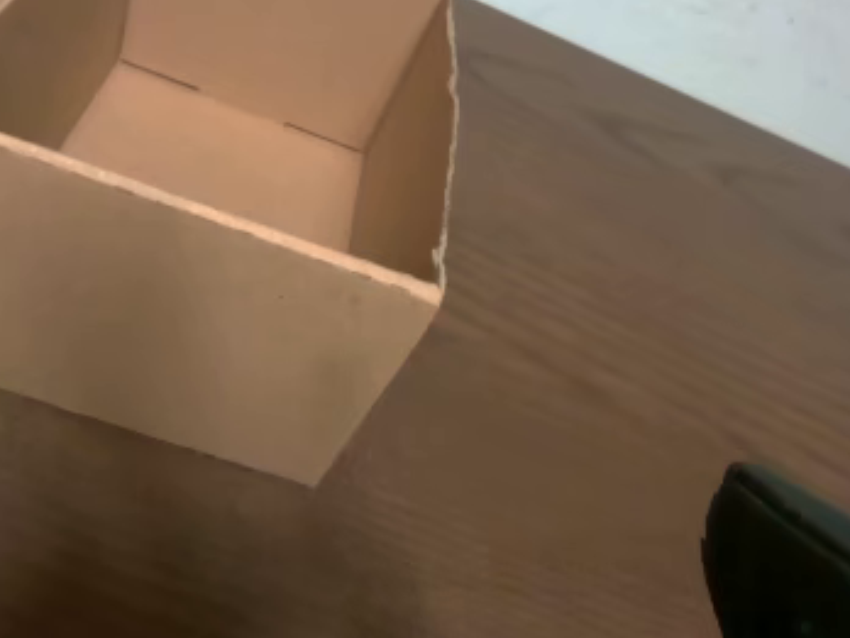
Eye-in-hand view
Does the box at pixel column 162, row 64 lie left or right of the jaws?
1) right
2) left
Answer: 2)
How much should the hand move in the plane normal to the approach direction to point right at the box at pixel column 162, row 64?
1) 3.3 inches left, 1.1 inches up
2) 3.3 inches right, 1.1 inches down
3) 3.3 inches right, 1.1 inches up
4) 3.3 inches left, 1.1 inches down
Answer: 4)
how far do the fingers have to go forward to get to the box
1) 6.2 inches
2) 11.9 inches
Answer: 2)
